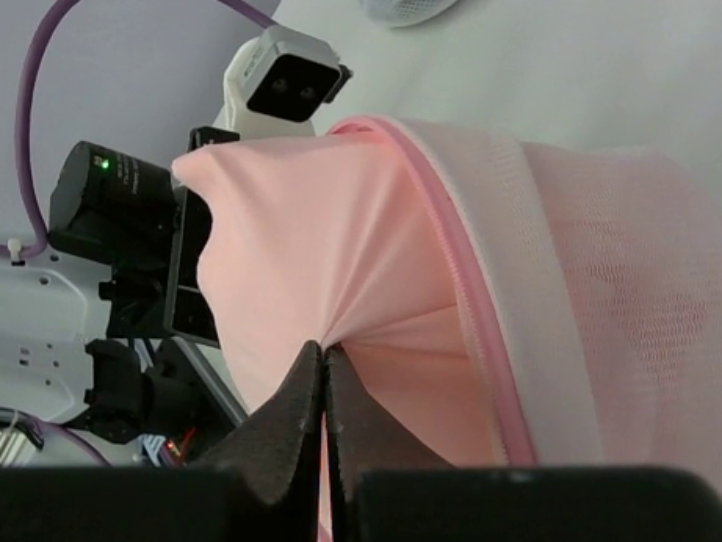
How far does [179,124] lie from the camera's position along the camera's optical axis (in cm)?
85.0

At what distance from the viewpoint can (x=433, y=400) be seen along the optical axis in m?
0.154

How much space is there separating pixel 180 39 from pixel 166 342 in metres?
0.397

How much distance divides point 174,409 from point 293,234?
1.695 feet

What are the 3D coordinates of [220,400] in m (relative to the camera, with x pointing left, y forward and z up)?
(0.149, 0.642, -0.137)

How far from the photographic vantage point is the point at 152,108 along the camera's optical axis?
32.15 inches

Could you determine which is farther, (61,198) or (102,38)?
(102,38)

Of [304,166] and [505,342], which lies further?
[304,166]

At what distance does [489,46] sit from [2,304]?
44.6cm

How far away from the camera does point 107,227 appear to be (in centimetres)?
35.4

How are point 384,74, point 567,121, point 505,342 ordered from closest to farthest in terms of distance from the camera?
point 505,342 < point 567,121 < point 384,74

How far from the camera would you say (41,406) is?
0.515 m

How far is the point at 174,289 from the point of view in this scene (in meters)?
0.294

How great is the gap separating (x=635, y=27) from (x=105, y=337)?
0.454 meters

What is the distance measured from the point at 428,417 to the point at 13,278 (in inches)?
13.57

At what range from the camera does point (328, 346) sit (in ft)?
0.488

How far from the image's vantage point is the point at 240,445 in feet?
0.280

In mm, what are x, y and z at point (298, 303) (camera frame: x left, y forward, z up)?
(17, 164, -9)

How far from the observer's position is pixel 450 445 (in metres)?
0.152

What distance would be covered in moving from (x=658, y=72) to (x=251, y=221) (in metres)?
0.381

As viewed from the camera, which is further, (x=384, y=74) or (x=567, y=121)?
(x=384, y=74)

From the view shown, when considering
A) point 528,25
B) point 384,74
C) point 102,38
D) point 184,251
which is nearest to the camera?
point 184,251

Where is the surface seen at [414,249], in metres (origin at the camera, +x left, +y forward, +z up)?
(-0.014, 0.160, 0.005)
